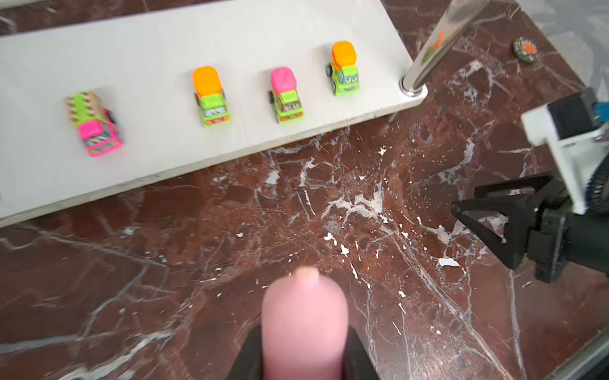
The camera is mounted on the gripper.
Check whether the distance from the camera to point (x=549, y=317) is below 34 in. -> Yes
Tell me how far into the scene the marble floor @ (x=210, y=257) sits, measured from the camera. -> 13.2 in
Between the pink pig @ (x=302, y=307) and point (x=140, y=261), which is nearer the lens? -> The pink pig @ (x=302, y=307)
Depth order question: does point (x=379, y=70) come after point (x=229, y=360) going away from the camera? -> Yes
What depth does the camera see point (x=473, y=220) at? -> 12.1 in
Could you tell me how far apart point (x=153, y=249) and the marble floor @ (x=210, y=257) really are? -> 2.5 in
